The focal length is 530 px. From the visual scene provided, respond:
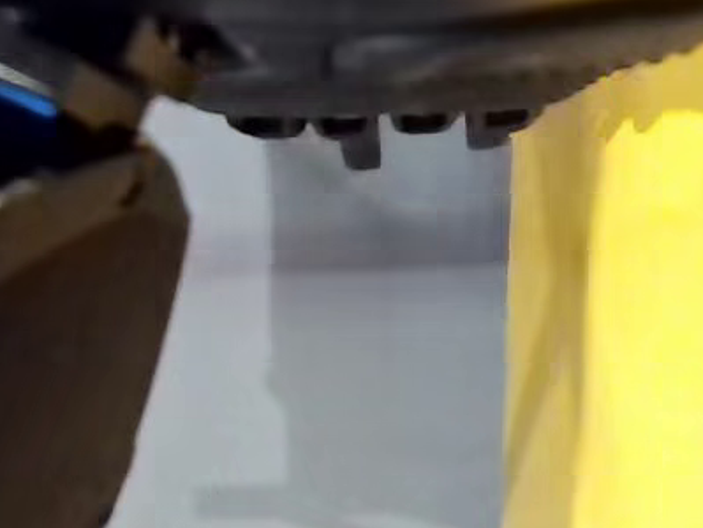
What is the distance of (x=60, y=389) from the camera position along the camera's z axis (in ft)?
0.196

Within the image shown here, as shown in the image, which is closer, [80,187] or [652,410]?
[80,187]

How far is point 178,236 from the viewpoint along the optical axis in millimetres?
72

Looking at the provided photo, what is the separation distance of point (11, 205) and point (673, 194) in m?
0.226

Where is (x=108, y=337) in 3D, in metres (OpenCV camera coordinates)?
(-0.030, 0.009, 0.065)

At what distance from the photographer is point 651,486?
236 mm

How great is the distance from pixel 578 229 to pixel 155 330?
0.944 feet

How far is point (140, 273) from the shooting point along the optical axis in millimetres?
66

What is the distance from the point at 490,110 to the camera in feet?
0.272

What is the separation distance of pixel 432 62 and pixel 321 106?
0.020 m

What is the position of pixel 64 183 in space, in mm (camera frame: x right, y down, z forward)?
(-27, -8, 49)

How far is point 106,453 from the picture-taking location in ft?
0.243

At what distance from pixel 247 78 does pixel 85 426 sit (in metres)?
0.049

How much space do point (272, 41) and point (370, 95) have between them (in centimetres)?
2.0

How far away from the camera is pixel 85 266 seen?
5.7 cm

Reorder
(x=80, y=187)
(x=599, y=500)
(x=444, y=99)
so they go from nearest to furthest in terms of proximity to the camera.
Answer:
(x=80, y=187) < (x=444, y=99) < (x=599, y=500)

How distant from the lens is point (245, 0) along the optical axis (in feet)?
0.163

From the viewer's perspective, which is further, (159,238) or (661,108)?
(661,108)

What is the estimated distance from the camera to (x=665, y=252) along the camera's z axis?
21.6 cm

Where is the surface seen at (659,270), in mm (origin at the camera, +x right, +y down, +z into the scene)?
(125, 3, 221)

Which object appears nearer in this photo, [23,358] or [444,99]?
[23,358]

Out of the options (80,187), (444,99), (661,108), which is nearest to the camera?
(80,187)

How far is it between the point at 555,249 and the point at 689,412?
6.56 inches
